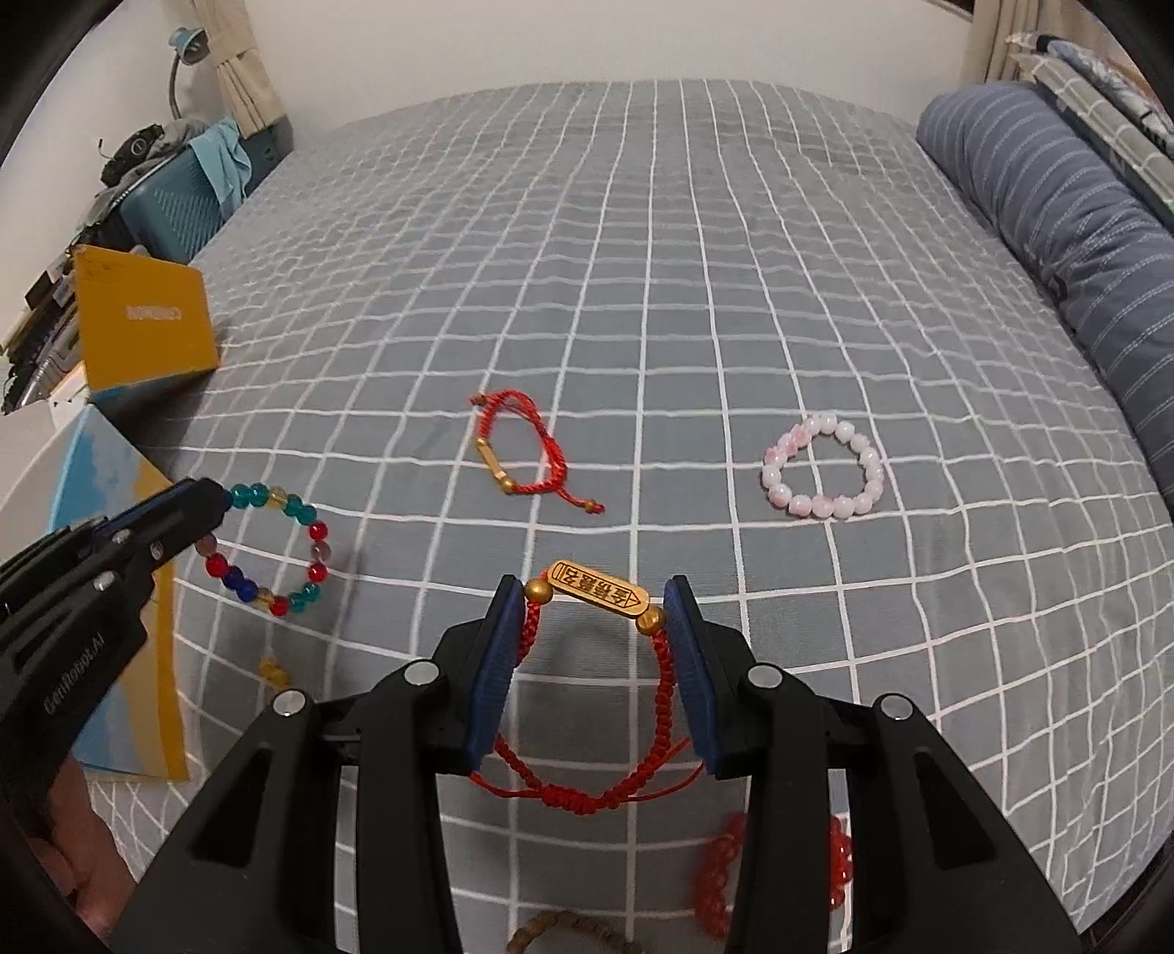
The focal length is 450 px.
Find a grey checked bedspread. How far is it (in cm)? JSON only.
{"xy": [690, 266], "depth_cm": 35.1}
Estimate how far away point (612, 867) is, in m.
0.132
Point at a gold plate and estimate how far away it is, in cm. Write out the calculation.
Pixel: (613, 594)
Edges: (547, 570), (648, 607)
Span in pixels = sqrt((648 - 547)^2 + (607 - 570)^2) = 108 px
Actual span ≈ 3.0 cm
Distance = focal length * actual span / span in pixels = 450 * 3.0 / 108 = 12.5 cm
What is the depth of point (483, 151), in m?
0.567
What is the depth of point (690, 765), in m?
0.153
